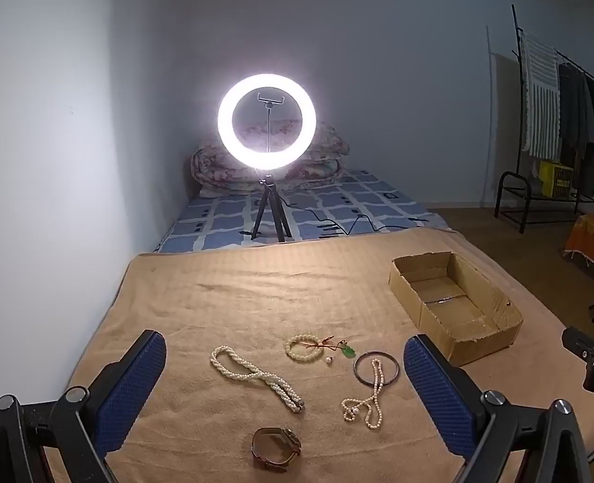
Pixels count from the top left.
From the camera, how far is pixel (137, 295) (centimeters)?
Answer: approximately 57.9 centimeters
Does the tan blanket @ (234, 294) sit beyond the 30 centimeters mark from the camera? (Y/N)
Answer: Y
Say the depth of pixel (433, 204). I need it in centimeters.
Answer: approximately 207.6 centimeters
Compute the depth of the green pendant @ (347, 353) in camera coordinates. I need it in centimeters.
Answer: approximately 43.2 centimeters
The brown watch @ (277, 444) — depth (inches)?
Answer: approximately 11.5 inches
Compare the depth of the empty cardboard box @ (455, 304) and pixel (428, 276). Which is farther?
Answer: pixel (428, 276)
